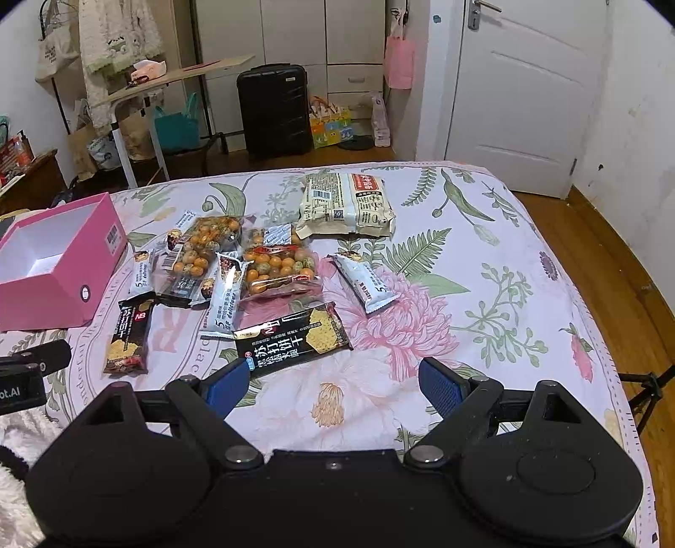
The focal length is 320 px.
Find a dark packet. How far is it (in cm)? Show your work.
Position in the image: (298, 337)
Endpoints: (239, 356), (341, 324)
Size in pixels = √((341 - 239)² + (356 - 324)²) = 107 px
Real size ≈ 11.3 cm
Distance from the camera = focal length · real size / size in pixels = 320 · 11.3 / 107 = 33.8 cm
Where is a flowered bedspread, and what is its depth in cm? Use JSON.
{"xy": [486, 301], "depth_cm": 35.6}
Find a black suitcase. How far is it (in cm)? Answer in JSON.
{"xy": [273, 92], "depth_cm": 135.0}
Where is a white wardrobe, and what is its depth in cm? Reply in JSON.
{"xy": [336, 38], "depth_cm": 134.3}
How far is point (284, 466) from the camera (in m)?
0.06
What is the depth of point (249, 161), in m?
1.64
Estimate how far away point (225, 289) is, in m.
0.34
